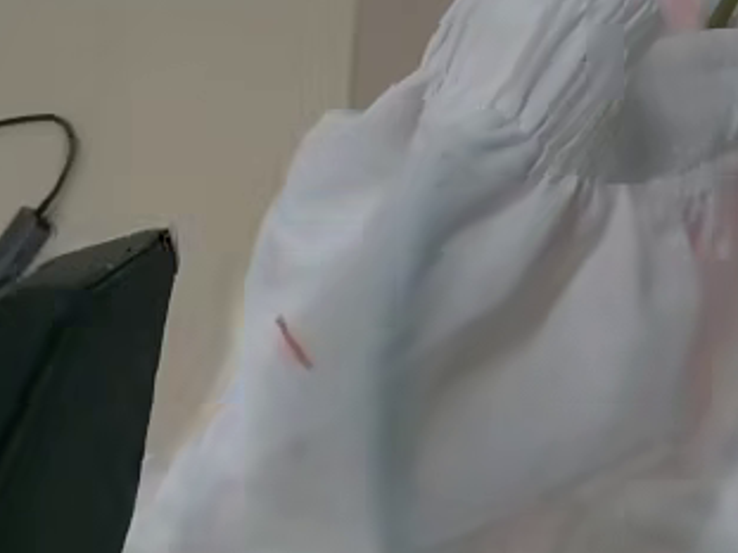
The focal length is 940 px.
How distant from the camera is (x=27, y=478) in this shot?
0.07m

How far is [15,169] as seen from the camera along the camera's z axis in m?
0.56

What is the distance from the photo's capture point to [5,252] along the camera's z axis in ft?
1.68

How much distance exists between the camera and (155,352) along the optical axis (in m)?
0.10

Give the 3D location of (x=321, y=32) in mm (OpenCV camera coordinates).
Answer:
(-23, -120, 454)

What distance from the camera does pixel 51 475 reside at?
0.07 m

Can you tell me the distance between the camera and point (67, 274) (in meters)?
0.09

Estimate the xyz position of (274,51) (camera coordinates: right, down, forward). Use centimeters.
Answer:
(-4.8, -11.4, 46.8)

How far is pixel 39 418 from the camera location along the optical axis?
68 mm

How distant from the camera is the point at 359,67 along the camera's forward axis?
42.7 centimetres

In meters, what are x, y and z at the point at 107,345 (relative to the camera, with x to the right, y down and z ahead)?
(-0.022, 0.006, 0.082)

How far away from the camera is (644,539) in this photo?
26.0cm
